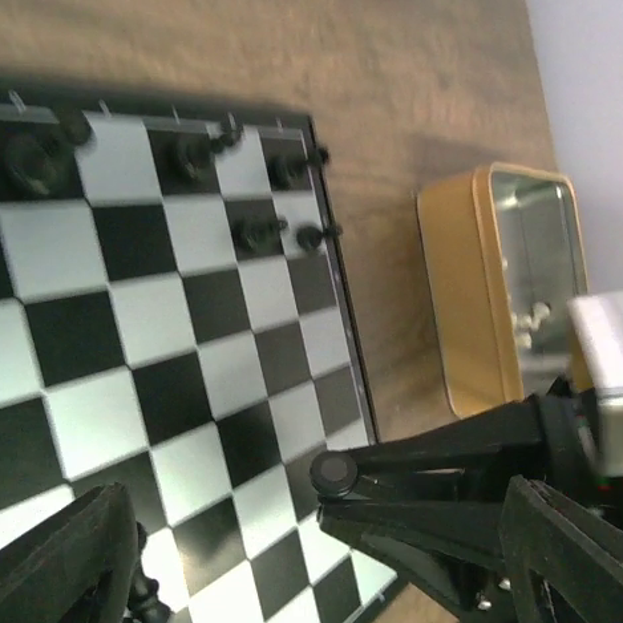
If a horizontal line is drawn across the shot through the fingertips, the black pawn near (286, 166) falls above it.
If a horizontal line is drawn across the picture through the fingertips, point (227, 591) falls below it.
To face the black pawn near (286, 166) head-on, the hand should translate 16 mm left and 33 mm up.
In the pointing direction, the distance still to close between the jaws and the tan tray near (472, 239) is 281 mm.
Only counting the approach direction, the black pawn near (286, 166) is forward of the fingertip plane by 201 mm.
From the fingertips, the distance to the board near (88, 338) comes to 128 mm.
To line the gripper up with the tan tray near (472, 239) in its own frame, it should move 108 mm right and 28 mm down.
